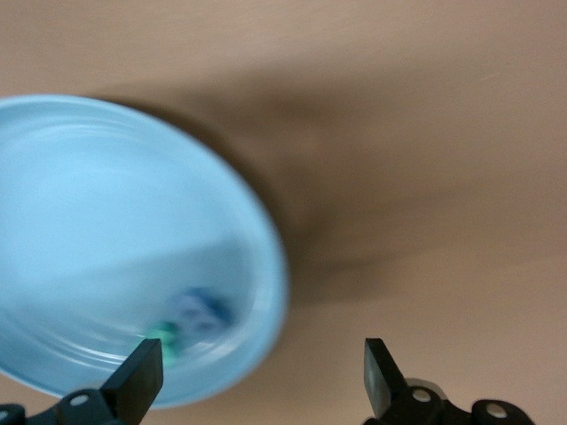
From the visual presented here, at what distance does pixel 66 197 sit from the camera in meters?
0.180

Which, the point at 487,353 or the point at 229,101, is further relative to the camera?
the point at 487,353

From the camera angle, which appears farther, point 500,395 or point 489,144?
point 500,395

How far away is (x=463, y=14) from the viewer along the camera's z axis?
0.498 feet

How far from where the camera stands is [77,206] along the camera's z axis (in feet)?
0.598

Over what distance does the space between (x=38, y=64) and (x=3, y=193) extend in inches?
2.71

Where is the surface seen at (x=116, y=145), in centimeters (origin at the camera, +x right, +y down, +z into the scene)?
(-8.3, -3.4, 16.6)

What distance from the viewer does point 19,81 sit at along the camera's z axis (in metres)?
0.162

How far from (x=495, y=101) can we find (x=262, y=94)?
0.115 meters

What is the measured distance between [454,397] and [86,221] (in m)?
0.278

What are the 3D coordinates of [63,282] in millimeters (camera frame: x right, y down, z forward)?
(-132, 39, 201)

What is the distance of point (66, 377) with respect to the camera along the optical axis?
220mm

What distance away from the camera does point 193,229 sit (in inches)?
7.43

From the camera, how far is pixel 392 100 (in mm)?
167

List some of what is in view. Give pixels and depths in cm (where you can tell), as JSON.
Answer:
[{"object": "blue plate", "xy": [89, 222], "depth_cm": 18.6}, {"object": "teal letter", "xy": [166, 338]}]

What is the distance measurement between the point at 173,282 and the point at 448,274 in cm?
16.7

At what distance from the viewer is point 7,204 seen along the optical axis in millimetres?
179

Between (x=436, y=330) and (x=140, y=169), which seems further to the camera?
(x=436, y=330)
